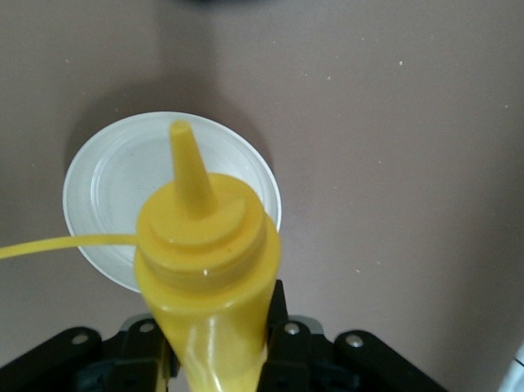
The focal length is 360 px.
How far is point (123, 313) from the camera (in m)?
0.411
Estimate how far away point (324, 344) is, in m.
0.115
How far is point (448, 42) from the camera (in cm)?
31.5
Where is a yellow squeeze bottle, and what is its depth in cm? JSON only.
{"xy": [207, 261], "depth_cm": 9.3}
